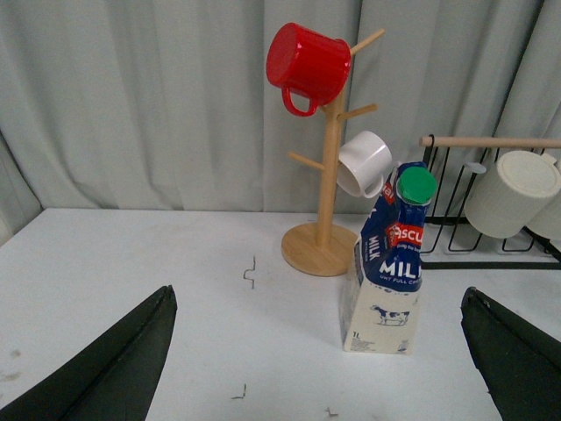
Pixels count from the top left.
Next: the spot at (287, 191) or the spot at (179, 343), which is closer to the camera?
The spot at (179, 343).
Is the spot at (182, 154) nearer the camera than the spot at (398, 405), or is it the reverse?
The spot at (398, 405).
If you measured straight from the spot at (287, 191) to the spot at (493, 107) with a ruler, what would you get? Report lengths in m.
Approx. 0.340 meters.
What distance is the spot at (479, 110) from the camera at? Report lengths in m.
Approx. 0.516 meters.
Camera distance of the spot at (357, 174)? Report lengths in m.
Approx. 0.461 meters.
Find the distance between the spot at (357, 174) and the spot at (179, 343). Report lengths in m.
Approx. 0.300 meters.
